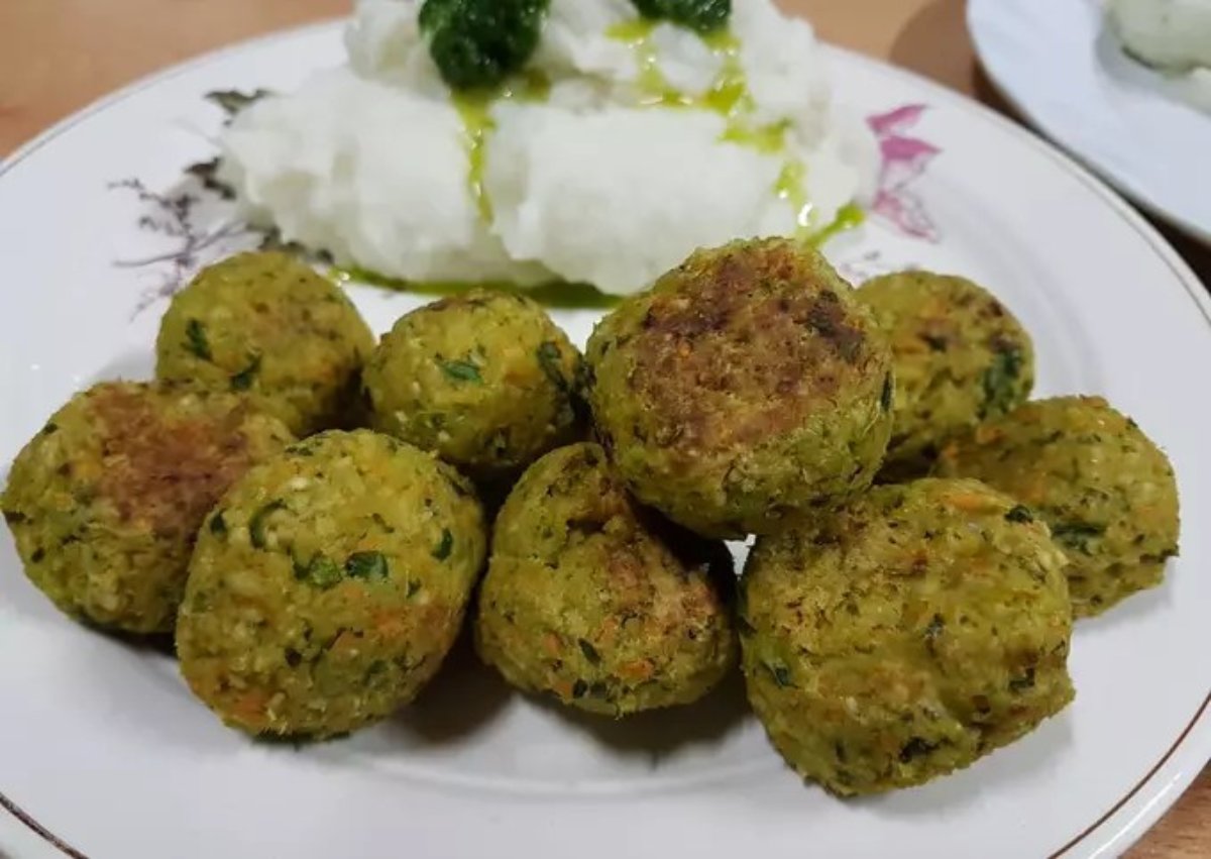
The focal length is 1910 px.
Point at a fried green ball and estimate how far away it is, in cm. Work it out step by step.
Pixel: (904, 635)
Opposite edges: (750, 698), (1062, 567)
Apparent size = √((1062 - 750)² + (698 - 567)²) = 338 px
Physical size ≈ 4.5 cm
Depth = focal length × physical size / apparent size = 1910 × 4.5 / 338 = 25.4 cm
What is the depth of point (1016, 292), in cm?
34.5
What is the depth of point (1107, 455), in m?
0.28
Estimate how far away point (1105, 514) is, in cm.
27.4
